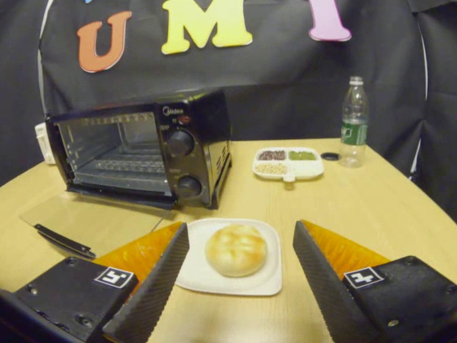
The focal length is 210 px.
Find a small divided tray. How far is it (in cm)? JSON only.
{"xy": [289, 164], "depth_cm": 46.4}
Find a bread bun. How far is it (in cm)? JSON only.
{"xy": [237, 249], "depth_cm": 19.0}
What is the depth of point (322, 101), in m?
0.698
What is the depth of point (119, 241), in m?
0.254
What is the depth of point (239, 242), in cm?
19.7
